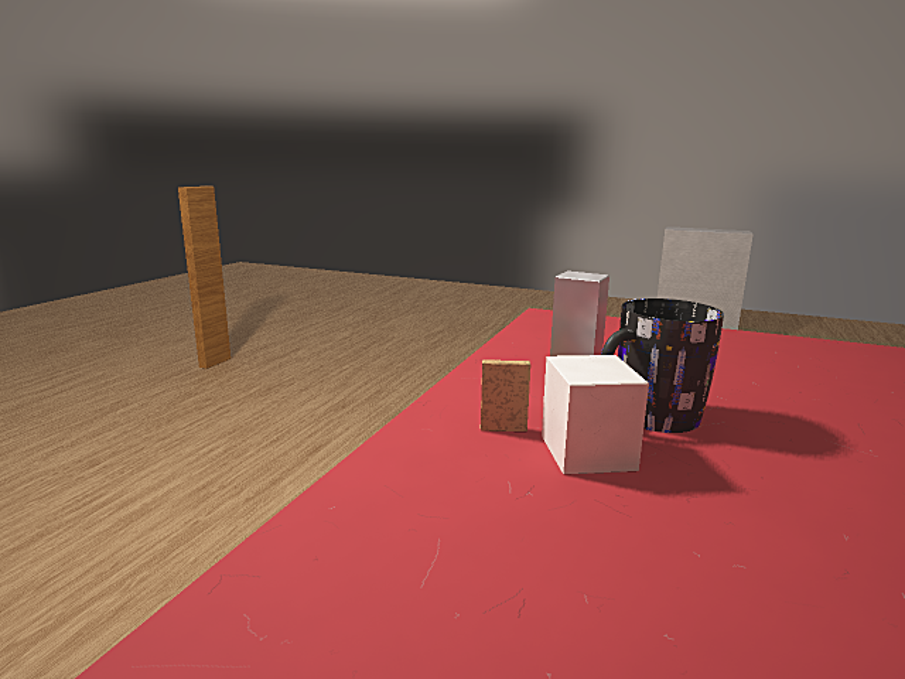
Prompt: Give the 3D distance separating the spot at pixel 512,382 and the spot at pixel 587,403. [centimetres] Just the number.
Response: 8.2

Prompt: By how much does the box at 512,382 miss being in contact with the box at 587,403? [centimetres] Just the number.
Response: 1.3

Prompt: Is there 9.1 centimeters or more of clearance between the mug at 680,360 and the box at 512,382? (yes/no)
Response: no

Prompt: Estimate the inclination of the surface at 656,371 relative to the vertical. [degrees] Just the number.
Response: 3

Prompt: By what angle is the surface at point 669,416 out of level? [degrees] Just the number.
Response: 83

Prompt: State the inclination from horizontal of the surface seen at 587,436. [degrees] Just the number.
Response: 90

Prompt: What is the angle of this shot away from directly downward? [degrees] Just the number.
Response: 73

